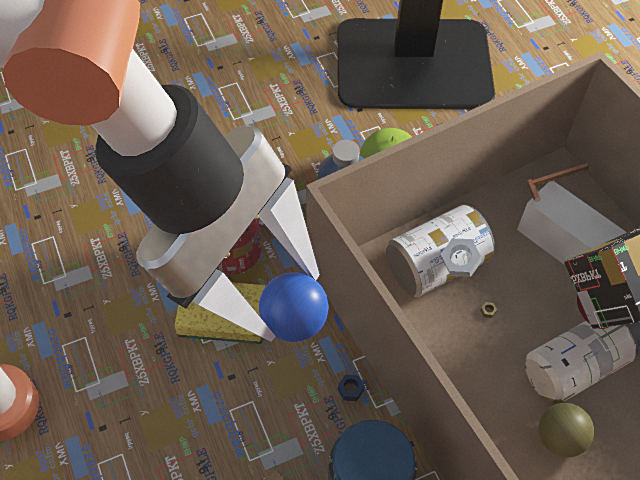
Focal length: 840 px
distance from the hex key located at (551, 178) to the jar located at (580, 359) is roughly 232mm
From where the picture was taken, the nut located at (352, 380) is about 940mm away.
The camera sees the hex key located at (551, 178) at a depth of 1008mm.
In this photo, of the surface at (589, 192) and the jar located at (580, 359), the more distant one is the surface at (589, 192).
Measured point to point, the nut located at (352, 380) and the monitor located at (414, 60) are 498mm apart.
